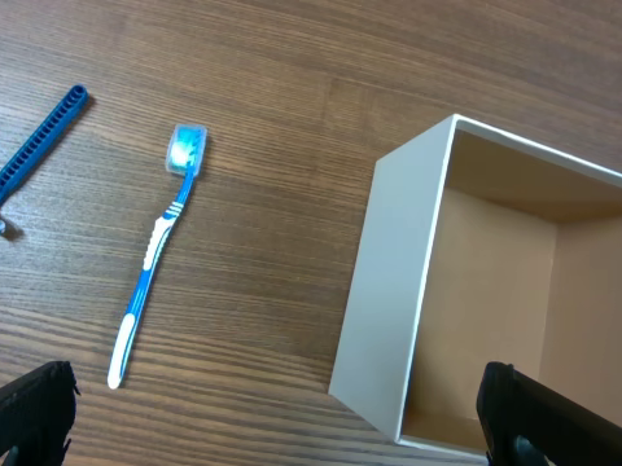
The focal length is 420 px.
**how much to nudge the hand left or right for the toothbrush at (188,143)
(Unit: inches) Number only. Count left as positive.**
2.5

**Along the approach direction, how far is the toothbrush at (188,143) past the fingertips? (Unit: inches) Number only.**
8.7

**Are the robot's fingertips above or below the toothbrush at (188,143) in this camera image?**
below

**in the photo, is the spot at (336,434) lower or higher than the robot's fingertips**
lower

